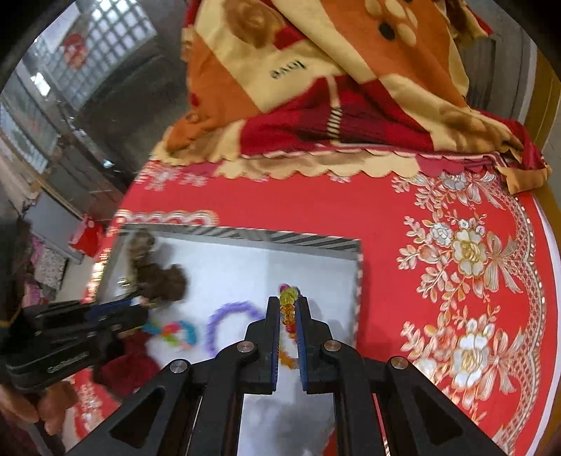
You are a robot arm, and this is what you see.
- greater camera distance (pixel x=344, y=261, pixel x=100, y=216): Pixel x=100, y=216.
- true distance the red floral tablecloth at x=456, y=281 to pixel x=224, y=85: 42.7 centimeters.
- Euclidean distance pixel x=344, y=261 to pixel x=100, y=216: 229.3 centimeters.
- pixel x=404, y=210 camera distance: 20.0 centimeters.
